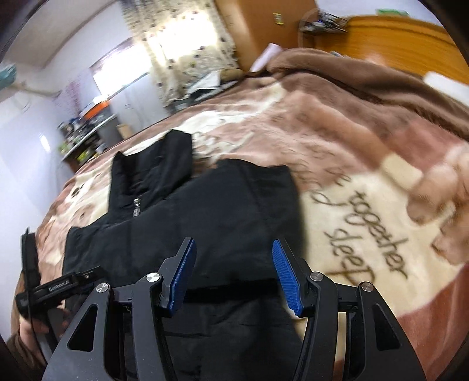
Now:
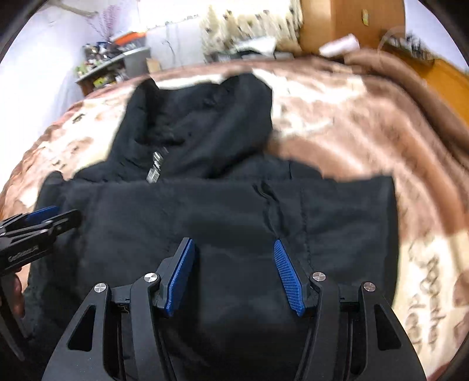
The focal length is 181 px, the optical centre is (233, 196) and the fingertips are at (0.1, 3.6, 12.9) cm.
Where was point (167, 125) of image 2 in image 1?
[140, 180]
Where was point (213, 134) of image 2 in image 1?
[161, 177]
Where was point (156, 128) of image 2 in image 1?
[134, 184]
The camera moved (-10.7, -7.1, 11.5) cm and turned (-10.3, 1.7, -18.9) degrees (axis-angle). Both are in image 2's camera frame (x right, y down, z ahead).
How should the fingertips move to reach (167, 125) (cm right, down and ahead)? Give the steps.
In image 1: (140, 180)
Lens distortion: too large to triangulate
Depth by eye: about 27.6 cm
Right of the camera: about -11.2 cm
Down from the camera: about -12.0 cm
From the fingertips = (right, down, depth) - fingertips = (-11.2, -12.0, 27.6) - (0.1, 3.6, 12.9) = (-11.3, -15.6, 14.7) cm
Between the fingers? no
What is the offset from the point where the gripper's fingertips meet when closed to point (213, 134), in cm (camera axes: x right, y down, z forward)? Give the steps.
In image 1: (161, 177)
Lens distortion: too large to triangulate
Depth by eye: about 22.7 cm
Right of the camera: about -2.6 cm
Down from the camera: about -8.1 cm
From the fingertips = (right, down, depth) - fingertips = (-2.6, -8.1, 22.7) - (0.1, 3.6, 12.9) = (-2.7, -11.7, 9.8) cm
Between the fingers? no
